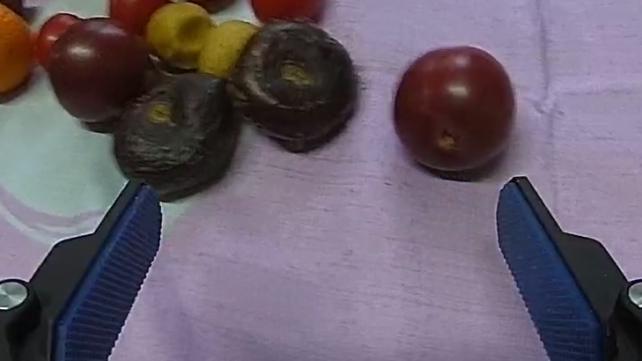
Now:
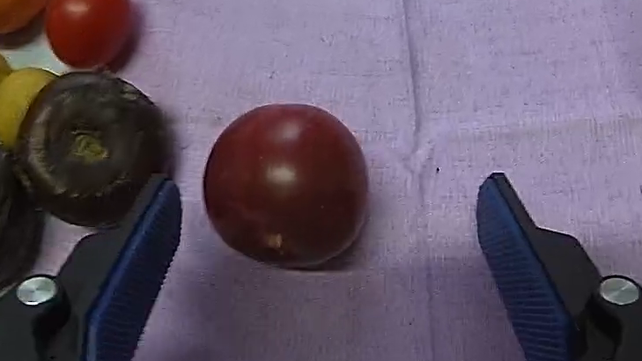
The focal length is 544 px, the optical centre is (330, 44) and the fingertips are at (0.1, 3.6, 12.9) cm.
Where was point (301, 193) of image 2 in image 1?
[471, 104]
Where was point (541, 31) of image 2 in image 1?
[638, 20]
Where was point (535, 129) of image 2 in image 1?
[634, 88]
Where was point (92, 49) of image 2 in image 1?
[291, 11]
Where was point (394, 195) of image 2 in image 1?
[529, 128]
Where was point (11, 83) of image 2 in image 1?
[220, 31]
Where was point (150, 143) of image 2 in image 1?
[343, 78]
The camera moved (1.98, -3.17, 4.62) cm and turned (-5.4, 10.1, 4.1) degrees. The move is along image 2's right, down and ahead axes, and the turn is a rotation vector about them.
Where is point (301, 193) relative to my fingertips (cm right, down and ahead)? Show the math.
Match in image 1: (471, 104)
Lens distortion: small
Without the rotation = (471, 104) rotated by (5.4, -10.1, -4.1) degrees = (374, 45)
Parallax in y = 45 - 193 = -148 px
Pixels from centre = 45 - 44 = 1 px
Depth = (focal length · move down - pixels from centre · move ahead) / parallax = (544 · (-3.17) - 1 · 4.62) / (-148) = (-1724.48 - 4.62) / (-148) = -1729.1 / (-148) = 11.7 cm
Right of the camera = (x - centre x) · depth / focal length = (301 - 330) · 11.7 / 544 = -0.6 cm
Down from the camera = (y - centre y) · depth / focal length = (193 - 44) · 11.7 / 544 = 3.2 cm
From the fingertips = (right, down, depth) - fingertips = (-0.6, 3.2, 11.7) - (0.1, 3.6, 12.9) = (-0.7, -0.4, -1.2) cm
Would closing now pinch that exact spot? yes
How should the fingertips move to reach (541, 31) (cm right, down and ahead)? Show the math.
Match in image 1: (638, 20)
Lens distortion: noticeable, but triangulation still works here
Without the rotation = (638, 20) rotated by (5.4, -10.1, -4.1) degrees = (520, -45)
Parallax in y = -45 - 31 = -76 px
Pixels from centre = -45 - 44 = -89 px
Depth = (focal length · move down - pixels from centre · move ahead) / parallax = (544 · (-3.17) - (-89) · 4.62) / (-76) = (-1724.48 - (-411.18)) / (-76) = -1313.3 / (-76) = 17.3 cm
Right of the camera ≈ 7.0 cm
Down from the camera ≈ -0.4 cm
From the fingertips = (right, down, depth) - fingertips = (7.0, -0.4, 17.3) - (0.1, 3.6, 12.9) = (6.9, -4.0, 4.4) cm
Would closing now pinch that exact spot? no
